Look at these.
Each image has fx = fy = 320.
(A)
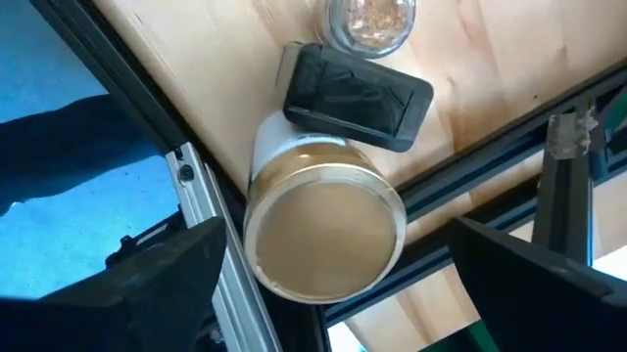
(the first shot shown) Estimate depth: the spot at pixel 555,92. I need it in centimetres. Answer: 21.8 centimeters
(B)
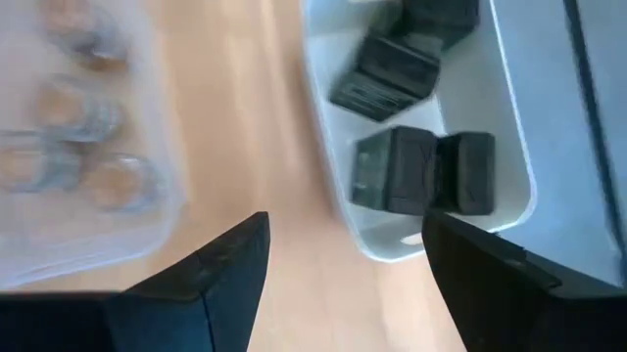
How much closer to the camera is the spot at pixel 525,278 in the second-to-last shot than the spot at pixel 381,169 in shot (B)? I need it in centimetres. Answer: 14.9 centimeters
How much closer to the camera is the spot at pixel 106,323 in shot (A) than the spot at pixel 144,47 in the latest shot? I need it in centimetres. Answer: 21.2 centimeters
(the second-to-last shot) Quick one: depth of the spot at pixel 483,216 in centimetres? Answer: 23.8 centimeters
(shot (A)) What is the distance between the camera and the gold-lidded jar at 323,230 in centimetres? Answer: 11.0 centimeters
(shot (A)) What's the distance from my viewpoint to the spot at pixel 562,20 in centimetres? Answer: 19.9 centimeters
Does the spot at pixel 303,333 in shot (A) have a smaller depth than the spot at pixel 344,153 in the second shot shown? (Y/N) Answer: Y
